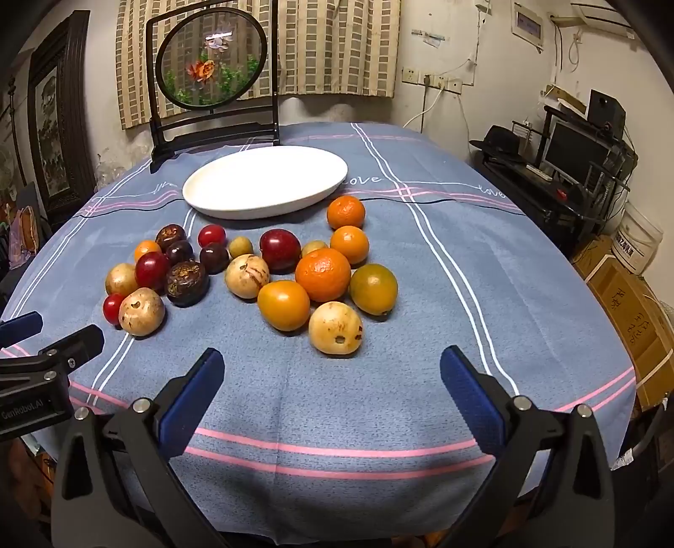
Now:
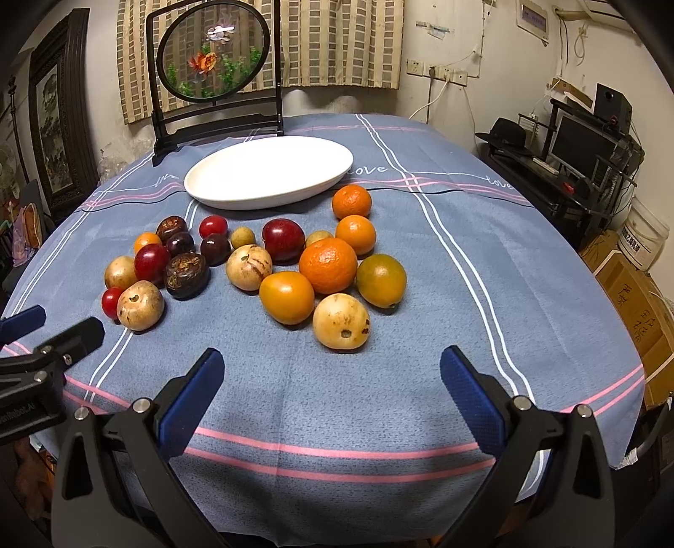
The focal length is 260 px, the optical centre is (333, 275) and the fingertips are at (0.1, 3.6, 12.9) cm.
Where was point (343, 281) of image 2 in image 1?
[337, 290]
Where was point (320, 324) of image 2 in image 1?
[315, 330]
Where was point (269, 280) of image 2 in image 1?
[267, 289]
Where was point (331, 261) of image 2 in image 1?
[326, 271]
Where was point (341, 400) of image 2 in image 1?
[336, 402]
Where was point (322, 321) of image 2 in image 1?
[317, 327]
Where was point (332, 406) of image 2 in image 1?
[327, 408]
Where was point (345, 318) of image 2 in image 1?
[339, 325]
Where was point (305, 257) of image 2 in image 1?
[301, 267]
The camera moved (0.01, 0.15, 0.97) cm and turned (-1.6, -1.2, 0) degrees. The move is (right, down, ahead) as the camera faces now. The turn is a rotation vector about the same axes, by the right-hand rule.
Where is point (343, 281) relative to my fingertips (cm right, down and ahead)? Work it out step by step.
Same point in image 1: (337, 290)
Lens distortion: small
With the camera's turn undone = (337, 290) rotated by (1.6, 1.2, 0) degrees = (342, 283)
Parallax in y = 283 - 281 = 2 px, too small to triangulate
Depth ≈ 19.1 cm
Right of the camera = (x - centre x) * depth / focal length = (343 - 333) * 19.1 / 260 = 0.7 cm
Down from the camera = (y - centre y) * depth / focal length = (281 - 275) * 19.1 / 260 = 0.4 cm
From the fingertips = (right, down, depth) - fingertips = (0.7, 0.4, 19.1) - (0.1, 3.6, 12.9) = (0.6, -3.2, 6.2) cm
Between the fingers? no
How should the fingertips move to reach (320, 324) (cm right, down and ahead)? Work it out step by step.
Same point in image 1: (315, 330)
Lens distortion: small
With the camera's turn undone = (315, 330) rotated by (1.6, 1.2, 0) degrees = (321, 322)
Parallax in y = 322 - 324 = -2 px, too small to triangulate
Depth ≈ 15.9 cm
Right of the camera = (x - centre x) * depth / focal length = (320 - 333) * 15.9 / 260 = -0.8 cm
Down from the camera = (y - centre y) * depth / focal length = (324 - 275) * 15.9 / 260 = 3.0 cm
From the fingertips = (right, down, depth) - fingertips = (-0.8, 3.0, 15.9) - (0.1, 3.6, 12.9) = (-0.9, -0.6, 3.0) cm
Between the fingers? no
